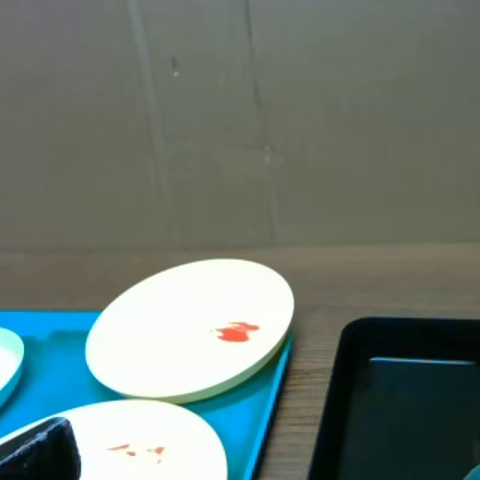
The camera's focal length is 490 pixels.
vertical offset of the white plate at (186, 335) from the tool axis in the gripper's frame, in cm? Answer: 17.3 cm down
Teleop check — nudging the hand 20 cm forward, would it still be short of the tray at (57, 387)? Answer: yes
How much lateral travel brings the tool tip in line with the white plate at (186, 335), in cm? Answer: 11.4 cm to the left
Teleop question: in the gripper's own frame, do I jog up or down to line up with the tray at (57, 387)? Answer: down
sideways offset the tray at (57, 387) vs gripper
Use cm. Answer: 21.5 cm to the left
